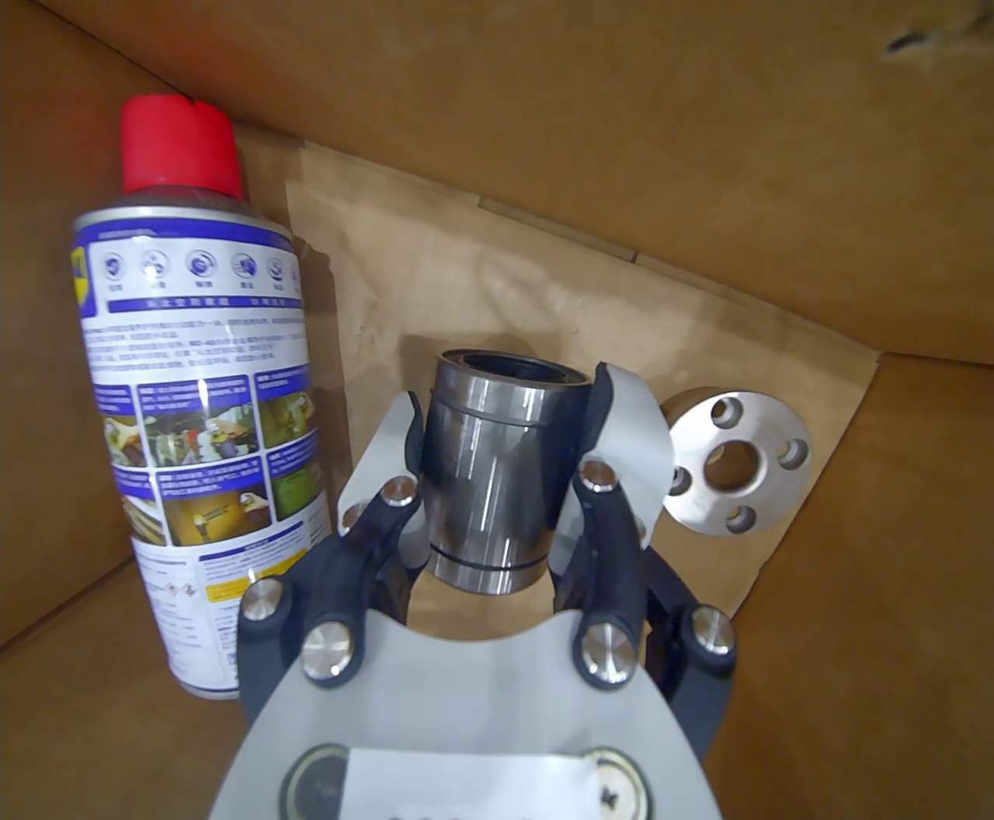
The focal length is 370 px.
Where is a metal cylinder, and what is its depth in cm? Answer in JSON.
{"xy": [505, 417], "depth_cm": 9.5}
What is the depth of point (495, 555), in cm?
10.7
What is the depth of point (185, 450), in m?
0.10
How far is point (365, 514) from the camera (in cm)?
8.6
